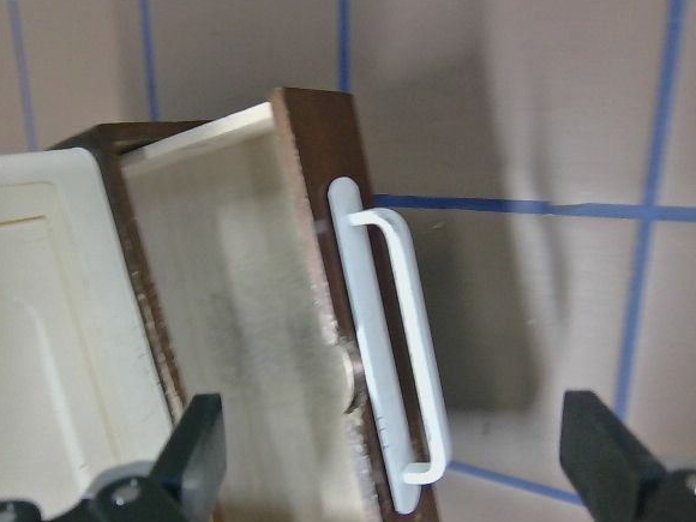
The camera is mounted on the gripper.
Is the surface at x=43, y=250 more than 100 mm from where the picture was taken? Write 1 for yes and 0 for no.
1
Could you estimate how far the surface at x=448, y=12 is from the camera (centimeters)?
41.6 cm
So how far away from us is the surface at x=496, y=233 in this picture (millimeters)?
437 mm
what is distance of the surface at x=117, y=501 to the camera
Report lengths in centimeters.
9.7 cm
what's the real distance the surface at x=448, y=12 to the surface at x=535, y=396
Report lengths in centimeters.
30.5 cm
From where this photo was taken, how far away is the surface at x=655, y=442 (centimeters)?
40.9 cm
